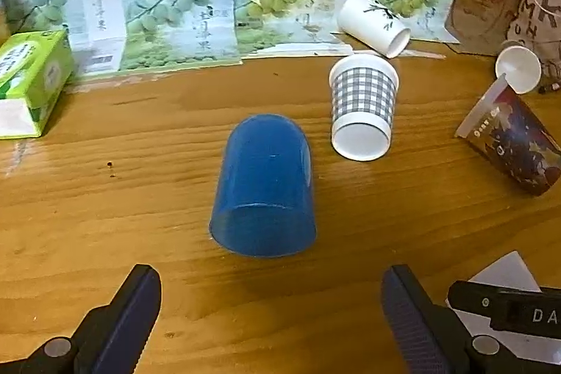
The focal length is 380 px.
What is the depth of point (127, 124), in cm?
35.7
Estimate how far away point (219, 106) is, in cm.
38.0
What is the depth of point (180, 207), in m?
0.293
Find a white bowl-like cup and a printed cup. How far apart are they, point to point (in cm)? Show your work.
White bowl-like cup: at (363, 80), depth ≈ 32.3 cm
Printed cup: at (498, 127), depth ≈ 30.5 cm
Offset in the image plane ≈ 13.9 cm
Depth offset = 32.3 - 30.5 = 1.8 cm
Straight-line distance = sqrt(offset in the image plane^2 + depth offset^2) = sqrt(13.9^2 + 1.8^2) = 14.0 cm
